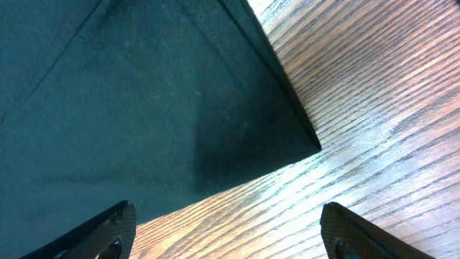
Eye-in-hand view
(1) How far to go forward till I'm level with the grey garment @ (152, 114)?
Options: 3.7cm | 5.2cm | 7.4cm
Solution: 7.4cm
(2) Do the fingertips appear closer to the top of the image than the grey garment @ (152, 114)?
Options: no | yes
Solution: no
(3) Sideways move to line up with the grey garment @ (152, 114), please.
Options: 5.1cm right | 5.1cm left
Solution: 5.1cm left
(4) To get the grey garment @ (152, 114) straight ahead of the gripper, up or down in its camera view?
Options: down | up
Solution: up
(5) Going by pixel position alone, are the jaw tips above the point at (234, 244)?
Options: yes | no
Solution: yes
